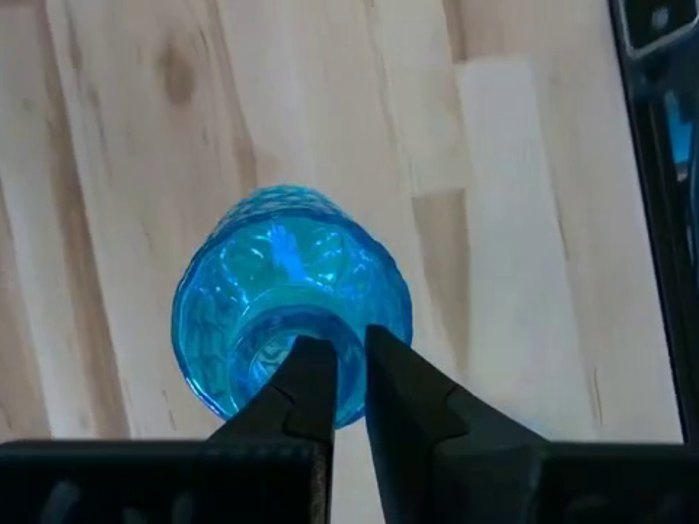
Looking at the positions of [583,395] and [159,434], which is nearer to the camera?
[159,434]

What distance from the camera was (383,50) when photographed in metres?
0.27

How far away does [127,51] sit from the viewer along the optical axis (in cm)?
25.6

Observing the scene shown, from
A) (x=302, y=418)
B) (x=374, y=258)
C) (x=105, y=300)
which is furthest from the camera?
(x=105, y=300)

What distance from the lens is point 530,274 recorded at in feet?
0.93

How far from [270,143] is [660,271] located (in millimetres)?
240

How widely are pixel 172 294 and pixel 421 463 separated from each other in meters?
0.23

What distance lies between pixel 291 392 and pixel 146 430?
23.0 centimetres

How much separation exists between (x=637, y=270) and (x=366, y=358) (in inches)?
10.05

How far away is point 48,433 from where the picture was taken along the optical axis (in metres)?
0.25

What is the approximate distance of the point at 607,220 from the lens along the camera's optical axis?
28.7 cm

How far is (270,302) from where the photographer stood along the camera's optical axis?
0.11m

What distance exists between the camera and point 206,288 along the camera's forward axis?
114mm

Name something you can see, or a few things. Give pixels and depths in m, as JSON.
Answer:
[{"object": "blue vase", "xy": [290, 297], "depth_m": 0.111}]

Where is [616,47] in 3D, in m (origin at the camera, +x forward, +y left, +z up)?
(0.285, -0.154, 0.124)

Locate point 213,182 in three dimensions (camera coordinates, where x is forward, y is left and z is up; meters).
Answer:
(0.262, 0.077, 0.045)

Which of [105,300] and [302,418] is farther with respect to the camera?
[105,300]

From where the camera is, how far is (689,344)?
0.29m
